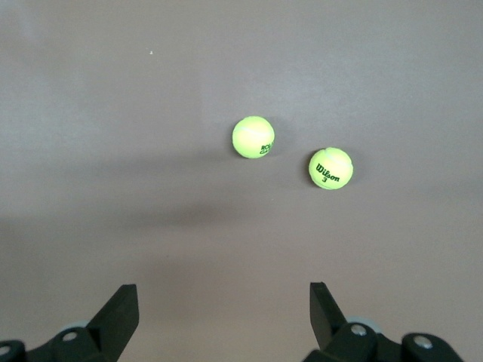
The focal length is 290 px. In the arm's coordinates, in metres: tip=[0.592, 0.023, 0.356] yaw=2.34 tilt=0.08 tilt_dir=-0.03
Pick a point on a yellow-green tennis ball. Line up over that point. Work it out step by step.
Yellow-green tennis ball: at (253, 135)
Spot straight below the gripper: (247, 180)
Gap right in the image ≈ 0.014 m
Gap up in the image ≈ 0.080 m
Image right, in the arm's axes = (cos(yaw), sin(yaw)) = (cos(2.34), sin(2.34)) = (-0.696, 0.718)
Image up, in the arm's axes = (-sin(yaw), cos(yaw)) = (-0.718, -0.696)
Move = gap right × image right + gap up × image up = 0.014 × (-0.696, 0.718) + 0.080 × (-0.718, -0.696) = (-0.067, -0.046) m
Target = tip + move = (0.592, 0.023) + (-0.067, -0.046) = (0.525, -0.023) m
Length of the move = √((-0.067)² + (-0.046)²) = 0.081 m
Already lined up (within 0.02 m)? 0.081 ≥ 0.02, so no
